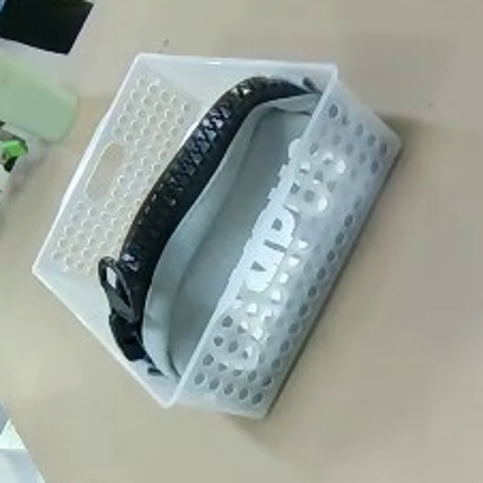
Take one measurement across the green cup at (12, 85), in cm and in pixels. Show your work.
True size ≈ 7.3 cm
Edges: (0, 117), (22, 62)
Apparent size = √((22 - 0)² + (117 - 62)²) = 59 px
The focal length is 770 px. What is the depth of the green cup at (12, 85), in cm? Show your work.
Distance from the camera = focal length × true size / apparent size = 770 × 7.3 / 59 = 95.3 cm
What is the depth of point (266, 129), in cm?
45.1
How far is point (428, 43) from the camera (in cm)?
46.4
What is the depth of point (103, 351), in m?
0.667
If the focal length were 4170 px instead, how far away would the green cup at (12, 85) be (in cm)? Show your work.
Distance from the camera = focal length × true size / apparent size = 4170 × 7.3 / 59 = 515.9 cm
